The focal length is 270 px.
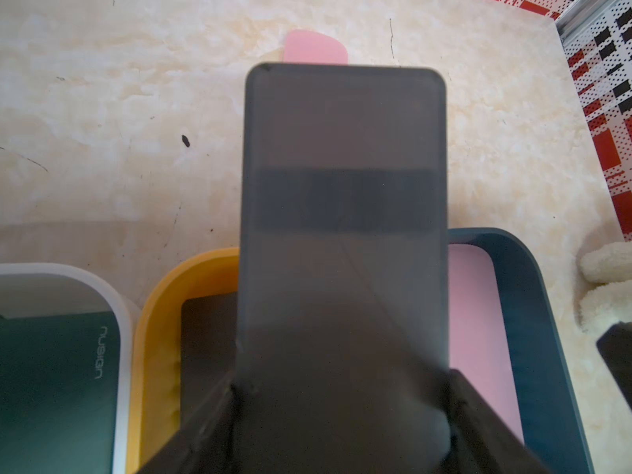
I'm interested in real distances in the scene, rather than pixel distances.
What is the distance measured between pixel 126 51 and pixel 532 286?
45.6 cm

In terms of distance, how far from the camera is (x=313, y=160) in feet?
0.280

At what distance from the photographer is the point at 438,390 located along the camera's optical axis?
3.19 inches

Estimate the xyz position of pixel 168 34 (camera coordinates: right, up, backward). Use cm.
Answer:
(-14.9, 19.4, -28.7)

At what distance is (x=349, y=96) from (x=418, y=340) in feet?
0.252

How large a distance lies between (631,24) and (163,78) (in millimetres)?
728

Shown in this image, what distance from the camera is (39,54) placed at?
258 mm

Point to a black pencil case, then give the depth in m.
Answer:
(344, 205), 0.084 m

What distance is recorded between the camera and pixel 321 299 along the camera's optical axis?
84 millimetres

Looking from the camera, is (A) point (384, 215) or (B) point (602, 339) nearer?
(A) point (384, 215)

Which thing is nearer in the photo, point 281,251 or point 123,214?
point 281,251

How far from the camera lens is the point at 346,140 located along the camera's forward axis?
8.5 cm

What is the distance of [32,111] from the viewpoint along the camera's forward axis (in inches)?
9.69

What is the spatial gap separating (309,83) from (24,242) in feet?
0.858

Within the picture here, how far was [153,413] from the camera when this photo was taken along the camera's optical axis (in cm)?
16.5

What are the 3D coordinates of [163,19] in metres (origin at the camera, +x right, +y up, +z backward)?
(-0.155, 0.210, -0.290)

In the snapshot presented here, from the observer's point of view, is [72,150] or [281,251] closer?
[281,251]

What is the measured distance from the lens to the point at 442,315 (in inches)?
3.24

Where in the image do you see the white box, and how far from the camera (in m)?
(118, 312), 0.165 m
